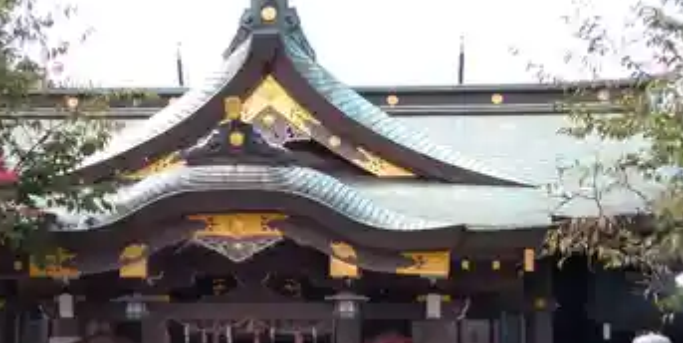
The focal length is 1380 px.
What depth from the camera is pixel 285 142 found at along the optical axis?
880 inches

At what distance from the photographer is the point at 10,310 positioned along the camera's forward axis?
21377 mm

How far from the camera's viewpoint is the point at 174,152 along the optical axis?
70.3 feet

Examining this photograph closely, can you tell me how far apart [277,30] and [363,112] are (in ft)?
6.32

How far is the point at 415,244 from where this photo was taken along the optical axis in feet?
62.7

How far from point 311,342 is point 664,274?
774 cm

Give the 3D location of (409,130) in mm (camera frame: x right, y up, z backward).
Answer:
(1123, 677, -23176)

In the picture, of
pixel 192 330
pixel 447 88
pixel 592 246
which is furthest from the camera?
pixel 447 88

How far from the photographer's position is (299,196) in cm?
1888

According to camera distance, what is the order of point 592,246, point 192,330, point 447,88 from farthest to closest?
point 447,88, point 192,330, point 592,246

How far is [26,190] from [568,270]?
9.51 m

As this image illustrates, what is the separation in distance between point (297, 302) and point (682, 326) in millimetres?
6609

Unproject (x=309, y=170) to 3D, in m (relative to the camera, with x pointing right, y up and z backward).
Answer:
(-0.46, 0.01, -19.70)

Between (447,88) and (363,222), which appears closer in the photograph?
(363,222)

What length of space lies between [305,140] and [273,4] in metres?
2.35

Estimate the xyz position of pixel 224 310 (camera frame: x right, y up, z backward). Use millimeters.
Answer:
(-1749, -2061, -20423)

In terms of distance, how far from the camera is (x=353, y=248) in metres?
19.3

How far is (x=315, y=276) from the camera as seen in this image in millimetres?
20114

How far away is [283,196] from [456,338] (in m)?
4.43

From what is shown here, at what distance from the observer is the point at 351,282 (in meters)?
19.9

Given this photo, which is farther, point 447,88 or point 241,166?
point 447,88

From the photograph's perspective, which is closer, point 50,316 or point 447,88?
point 50,316

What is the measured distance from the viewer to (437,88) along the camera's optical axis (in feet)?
97.3
